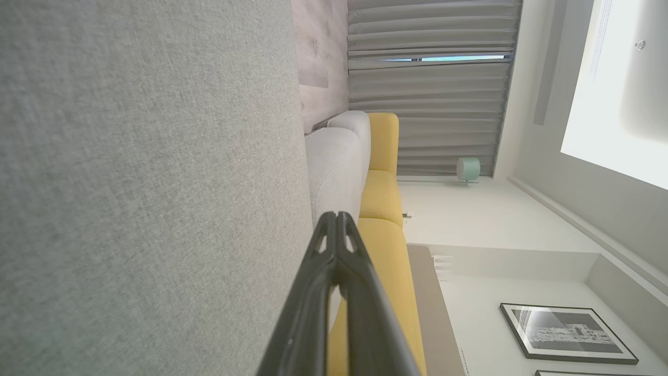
Does the camera see point (168,50) at a greater distance than point (568,133)? (Y/N) -> N.
Does the camera see point (57,27) from a shorter distance than point (532,308)? (Y/N) -> Y.
Please compare point (584,40) and point (549,294) and say which is nearer to the camera. -> Point (549,294).
